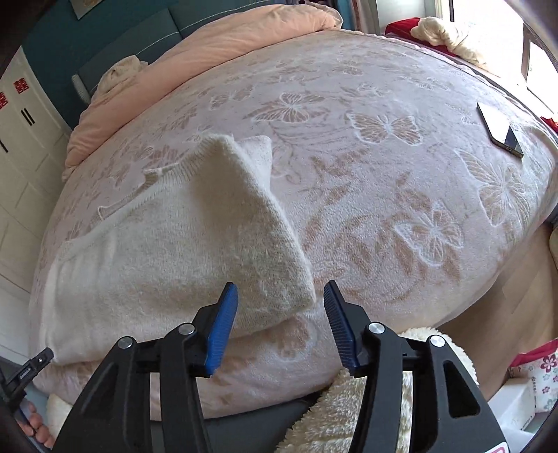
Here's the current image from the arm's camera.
depth to the pink butterfly-pattern blanket @ (x=384, y=181) - 0.205 m.
the surface at (x=209, y=381) depth - 0.156 m.
camera proximity the surface at (x=319, y=157) vs the surface at (x=462, y=220) - The surface at (x=462, y=220).
